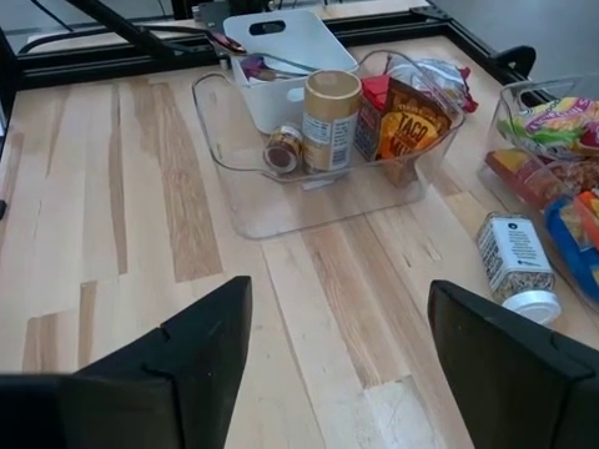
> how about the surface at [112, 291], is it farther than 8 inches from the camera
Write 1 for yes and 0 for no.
1
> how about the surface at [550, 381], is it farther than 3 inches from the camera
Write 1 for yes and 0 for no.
0
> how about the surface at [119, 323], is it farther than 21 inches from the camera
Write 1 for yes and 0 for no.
0
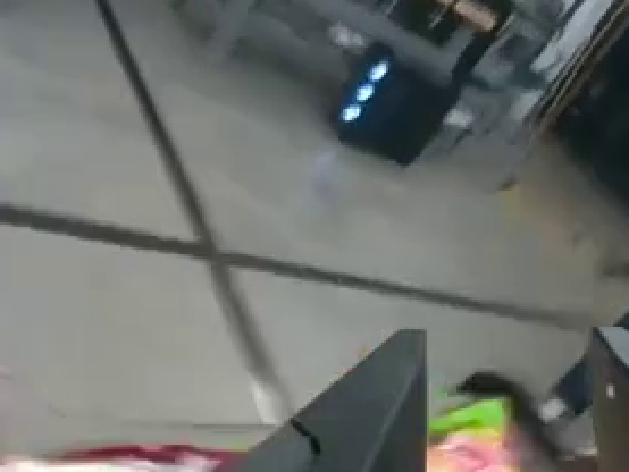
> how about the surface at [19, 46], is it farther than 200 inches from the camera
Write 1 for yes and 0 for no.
0
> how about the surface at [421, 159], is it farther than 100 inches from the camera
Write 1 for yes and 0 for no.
1
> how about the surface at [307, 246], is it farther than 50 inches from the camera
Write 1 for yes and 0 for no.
1
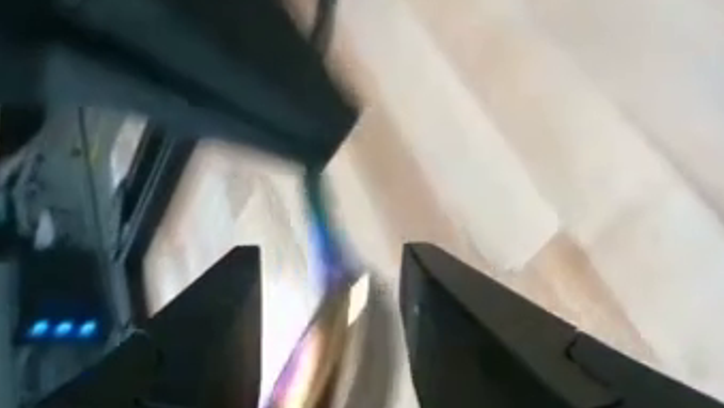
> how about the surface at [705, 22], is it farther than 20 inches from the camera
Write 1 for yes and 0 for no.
0
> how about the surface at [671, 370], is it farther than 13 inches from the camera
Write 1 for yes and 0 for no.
0
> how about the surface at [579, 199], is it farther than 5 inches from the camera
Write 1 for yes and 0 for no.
1
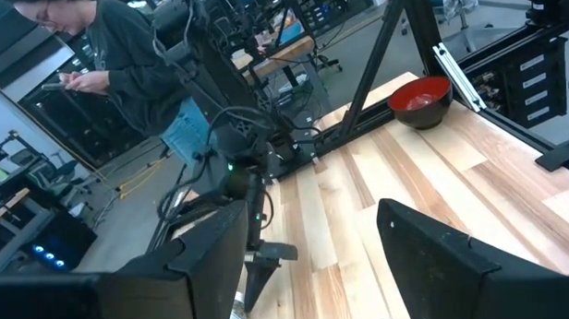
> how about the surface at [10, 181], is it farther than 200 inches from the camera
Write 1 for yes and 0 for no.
0
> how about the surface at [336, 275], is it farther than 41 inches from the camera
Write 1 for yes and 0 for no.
0
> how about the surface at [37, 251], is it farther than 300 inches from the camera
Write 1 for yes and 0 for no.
0
